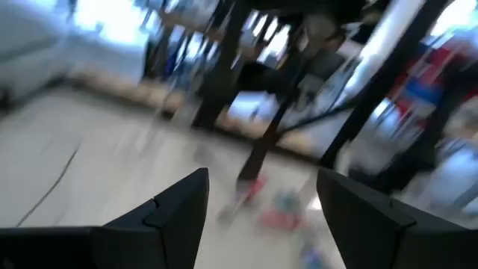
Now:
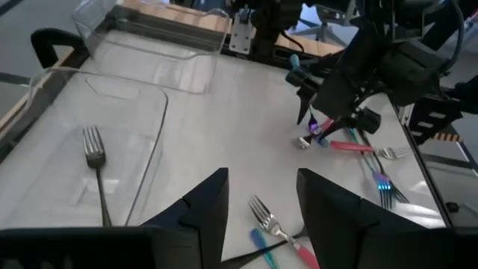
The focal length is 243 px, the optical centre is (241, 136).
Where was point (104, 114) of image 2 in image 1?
out of view
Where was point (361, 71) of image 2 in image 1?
moved
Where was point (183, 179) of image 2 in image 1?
hidden
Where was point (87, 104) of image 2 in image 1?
out of view
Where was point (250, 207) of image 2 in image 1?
out of view
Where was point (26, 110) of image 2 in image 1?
out of view
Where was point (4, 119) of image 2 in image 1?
out of view
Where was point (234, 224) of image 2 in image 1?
out of view
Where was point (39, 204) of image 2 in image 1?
out of view
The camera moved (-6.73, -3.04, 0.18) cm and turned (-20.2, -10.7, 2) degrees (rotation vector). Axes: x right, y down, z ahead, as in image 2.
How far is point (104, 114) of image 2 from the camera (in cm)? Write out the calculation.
Same point in image 1: out of view, so can't triangulate
Depth by eye ≈ 44.9 cm
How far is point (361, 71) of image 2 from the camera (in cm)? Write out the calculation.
Same point in image 1: it moved, so can't triangulate
Depth by eye ≈ 35.0 cm
